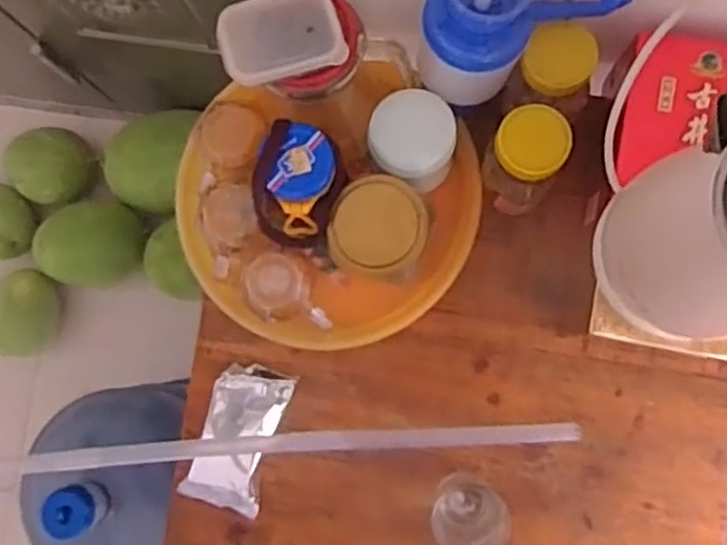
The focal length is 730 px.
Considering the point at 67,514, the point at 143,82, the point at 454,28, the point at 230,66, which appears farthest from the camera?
the point at 143,82

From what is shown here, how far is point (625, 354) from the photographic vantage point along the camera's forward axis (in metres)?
0.749

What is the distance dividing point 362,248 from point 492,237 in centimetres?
17.3

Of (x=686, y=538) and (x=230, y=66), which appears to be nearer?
(x=230, y=66)

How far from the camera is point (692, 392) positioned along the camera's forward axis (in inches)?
29.09

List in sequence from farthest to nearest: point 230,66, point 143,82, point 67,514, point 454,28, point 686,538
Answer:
point 143,82 > point 67,514 > point 686,538 > point 454,28 > point 230,66

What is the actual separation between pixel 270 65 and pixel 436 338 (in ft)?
1.083

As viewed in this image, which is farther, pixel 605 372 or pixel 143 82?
pixel 143 82

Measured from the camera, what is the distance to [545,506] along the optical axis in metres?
0.717

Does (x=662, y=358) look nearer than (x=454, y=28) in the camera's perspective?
No

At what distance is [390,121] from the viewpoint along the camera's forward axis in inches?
27.33

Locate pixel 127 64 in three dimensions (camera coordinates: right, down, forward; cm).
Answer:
(-39.1, -34.6, 119.9)

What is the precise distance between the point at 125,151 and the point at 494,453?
2.500ft

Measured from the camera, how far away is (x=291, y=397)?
2.441 ft

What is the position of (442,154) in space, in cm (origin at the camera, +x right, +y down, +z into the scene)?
(7.6, -11.3, 69.7)

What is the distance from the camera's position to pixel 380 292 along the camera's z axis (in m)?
0.767

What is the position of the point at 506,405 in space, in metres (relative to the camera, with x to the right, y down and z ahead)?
(0.141, 0.130, 0.721)

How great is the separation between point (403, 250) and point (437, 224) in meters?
0.152

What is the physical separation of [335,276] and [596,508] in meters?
0.345

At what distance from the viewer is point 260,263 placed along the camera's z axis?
690 millimetres

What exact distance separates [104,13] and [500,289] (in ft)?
1.929

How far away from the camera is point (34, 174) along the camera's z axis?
120.1 cm

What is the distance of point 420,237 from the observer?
0.633 m
